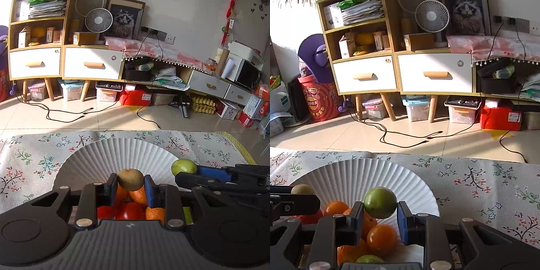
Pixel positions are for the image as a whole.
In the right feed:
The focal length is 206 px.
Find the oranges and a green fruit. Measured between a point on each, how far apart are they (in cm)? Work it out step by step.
Oranges: at (381, 239), depth: about 17.9 cm
Green fruit: at (380, 202), depth: about 13.6 cm
Gap across the image: about 4.5 cm
Depth gap = 17.9 - 13.6 = 4.3 cm
Straight-line distance = sqrt(gap across the image^2 + depth gap^2) = sqrt(4.5^2 + 4.3^2) = 6.2 cm
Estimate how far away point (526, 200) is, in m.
0.211
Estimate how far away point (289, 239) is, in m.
0.069
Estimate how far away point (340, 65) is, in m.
1.036
